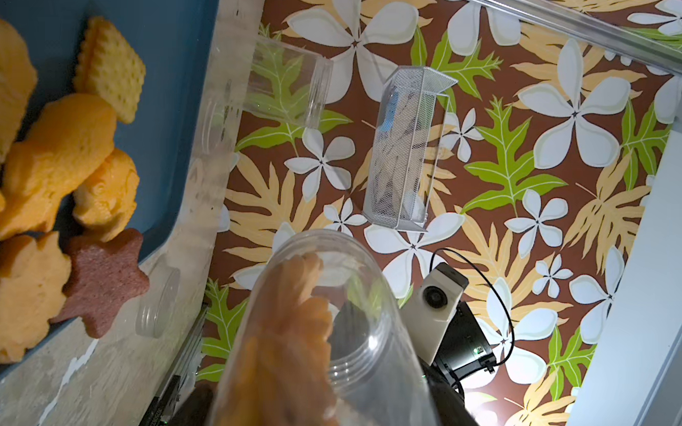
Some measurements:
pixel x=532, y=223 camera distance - 0.807 metres
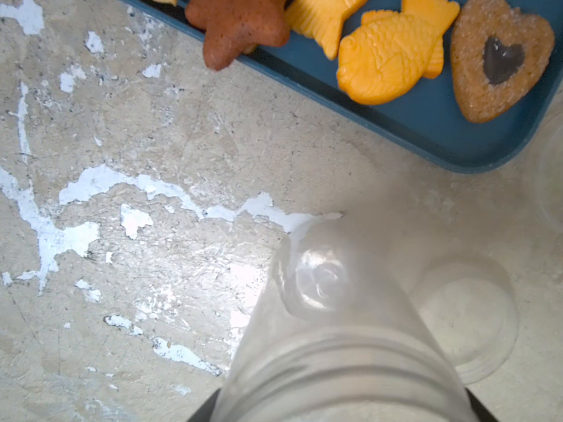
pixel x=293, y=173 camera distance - 0.163 metres
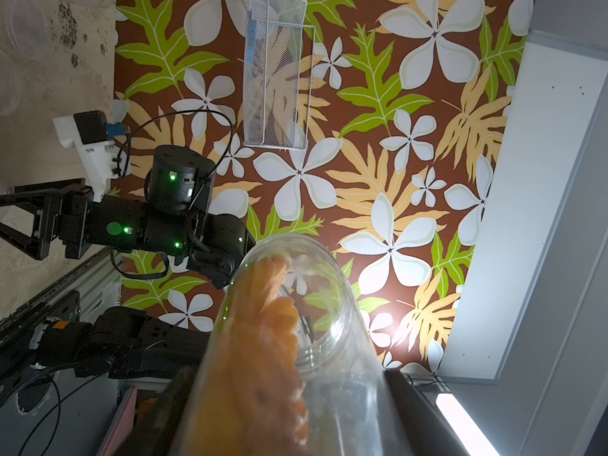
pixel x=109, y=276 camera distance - 0.674 metres
